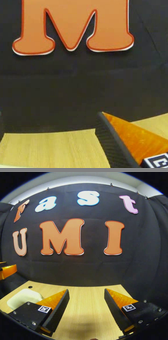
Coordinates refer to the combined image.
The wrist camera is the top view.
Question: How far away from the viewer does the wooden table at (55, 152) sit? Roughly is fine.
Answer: About 58 centimetres.

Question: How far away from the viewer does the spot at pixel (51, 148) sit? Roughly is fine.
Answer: About 59 centimetres.

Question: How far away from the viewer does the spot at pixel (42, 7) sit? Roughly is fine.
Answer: About 41 centimetres.

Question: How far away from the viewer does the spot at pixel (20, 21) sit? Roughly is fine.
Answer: About 42 centimetres.

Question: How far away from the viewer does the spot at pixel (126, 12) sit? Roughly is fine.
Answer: About 42 centimetres.

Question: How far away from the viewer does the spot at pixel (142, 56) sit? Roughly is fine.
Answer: About 48 centimetres.

